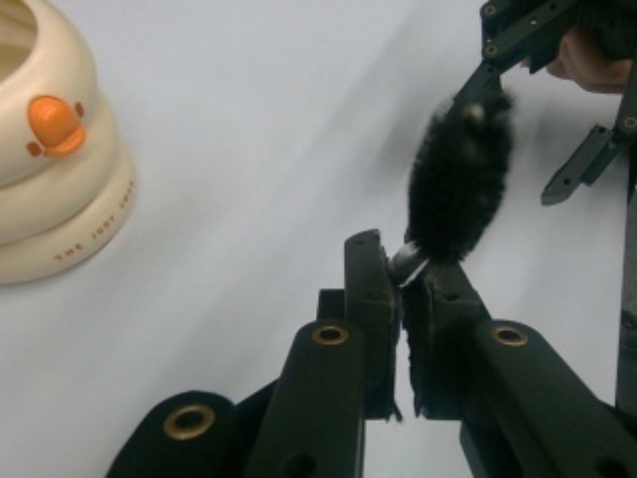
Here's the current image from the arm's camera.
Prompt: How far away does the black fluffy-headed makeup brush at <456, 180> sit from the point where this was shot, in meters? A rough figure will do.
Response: Close to 0.08 meters.

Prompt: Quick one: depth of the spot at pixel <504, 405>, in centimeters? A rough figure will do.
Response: 6 centimeters, roughly.

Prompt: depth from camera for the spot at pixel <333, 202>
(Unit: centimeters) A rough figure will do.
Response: 27 centimeters or so.

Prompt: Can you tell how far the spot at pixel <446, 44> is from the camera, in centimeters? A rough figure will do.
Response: I'd say 36 centimeters.

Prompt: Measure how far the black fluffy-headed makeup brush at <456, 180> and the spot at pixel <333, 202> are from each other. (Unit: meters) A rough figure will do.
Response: ~0.19 meters

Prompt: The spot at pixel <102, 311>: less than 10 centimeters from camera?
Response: Nope.

